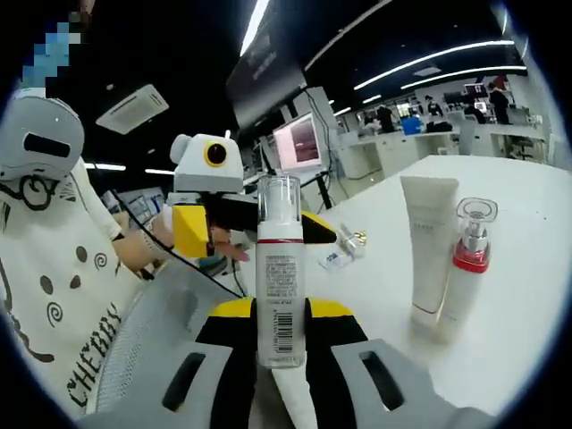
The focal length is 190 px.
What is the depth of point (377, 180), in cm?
304.1
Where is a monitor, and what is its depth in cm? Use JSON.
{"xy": [297, 138], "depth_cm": 78.9}
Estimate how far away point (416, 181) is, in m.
0.133
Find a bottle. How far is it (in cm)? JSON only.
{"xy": [281, 250], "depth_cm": 10.4}
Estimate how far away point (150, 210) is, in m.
4.488
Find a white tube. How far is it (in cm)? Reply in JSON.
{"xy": [430, 197], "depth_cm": 12.4}
